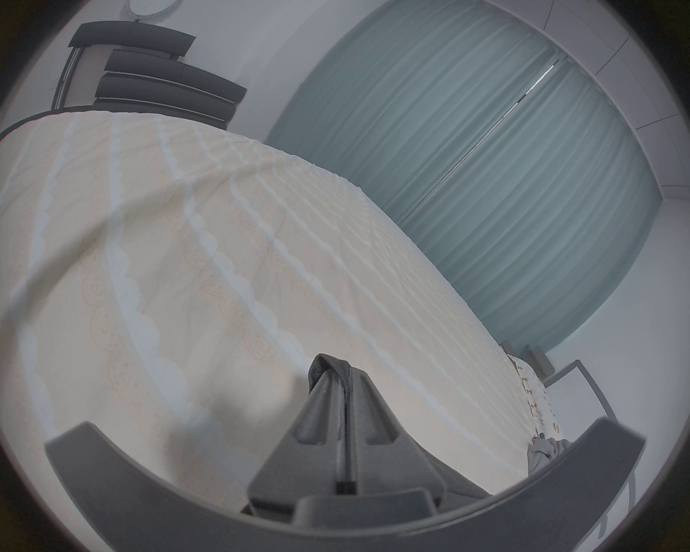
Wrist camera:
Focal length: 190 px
Comparing how far pixel column 440, row 330 and pixel column 343, row 288 are from the camera, the farther is pixel column 440, row 330.
Of pixel column 265, row 321 and pixel column 461, row 299, the lower depth value goes to pixel column 265, row 321.
Looking at pixel column 401, row 367 and pixel column 477, row 404, the one further back is pixel column 477, row 404.
Measured from the camera, pixel column 295, row 292 is 6.7 in away.
